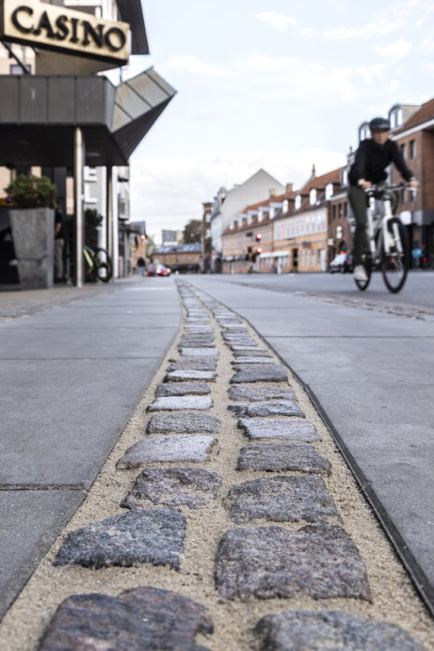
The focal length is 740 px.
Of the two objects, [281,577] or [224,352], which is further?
[224,352]

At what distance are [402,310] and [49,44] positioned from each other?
623 inches

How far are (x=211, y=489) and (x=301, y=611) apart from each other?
61 cm

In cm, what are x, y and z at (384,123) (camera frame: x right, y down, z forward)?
(220, -265, 986)

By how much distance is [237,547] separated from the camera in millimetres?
1207

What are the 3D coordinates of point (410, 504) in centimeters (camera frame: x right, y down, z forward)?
(38, 35, 144)

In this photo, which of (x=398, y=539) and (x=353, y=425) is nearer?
(x=398, y=539)

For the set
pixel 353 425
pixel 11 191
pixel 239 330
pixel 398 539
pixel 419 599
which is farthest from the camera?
pixel 11 191

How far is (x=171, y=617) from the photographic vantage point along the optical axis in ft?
3.12

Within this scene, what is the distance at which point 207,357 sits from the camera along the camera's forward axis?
398 centimetres

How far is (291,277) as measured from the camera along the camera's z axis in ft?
123

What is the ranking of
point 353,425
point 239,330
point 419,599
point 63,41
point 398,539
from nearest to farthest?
point 419,599 < point 398,539 < point 353,425 < point 239,330 < point 63,41

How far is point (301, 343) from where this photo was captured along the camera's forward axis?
4.54m

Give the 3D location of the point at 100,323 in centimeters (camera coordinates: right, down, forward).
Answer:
(-100, -2, 634)

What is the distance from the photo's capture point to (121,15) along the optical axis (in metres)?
37.6

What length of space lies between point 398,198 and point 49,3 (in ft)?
58.6

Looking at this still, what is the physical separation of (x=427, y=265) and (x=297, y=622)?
5028 cm

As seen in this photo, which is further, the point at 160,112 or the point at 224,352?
the point at 160,112

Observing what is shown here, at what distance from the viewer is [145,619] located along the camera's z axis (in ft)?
3.08

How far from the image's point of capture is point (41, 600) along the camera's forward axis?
103 centimetres

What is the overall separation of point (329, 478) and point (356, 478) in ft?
0.19

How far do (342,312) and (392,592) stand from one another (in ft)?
21.1

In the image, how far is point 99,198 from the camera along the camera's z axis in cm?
4117
